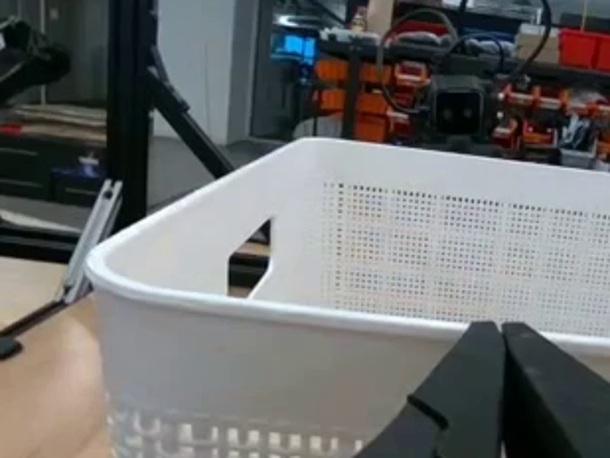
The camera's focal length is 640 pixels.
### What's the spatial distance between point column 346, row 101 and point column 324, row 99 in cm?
14 centimetres

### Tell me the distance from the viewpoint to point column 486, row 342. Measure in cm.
9 centimetres

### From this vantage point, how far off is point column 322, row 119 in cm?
277 centimetres

